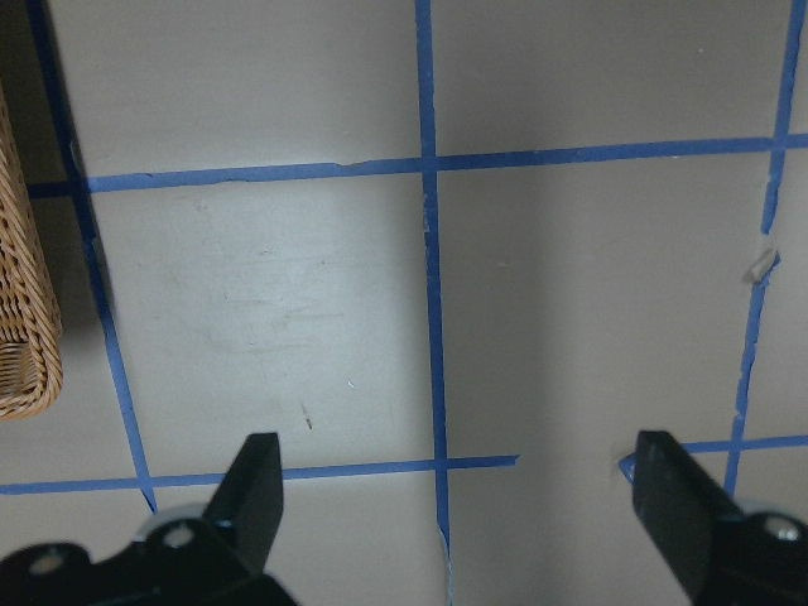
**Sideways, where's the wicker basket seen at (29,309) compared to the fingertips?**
24.7cm to the left

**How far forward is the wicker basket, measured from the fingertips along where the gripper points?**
19.1cm

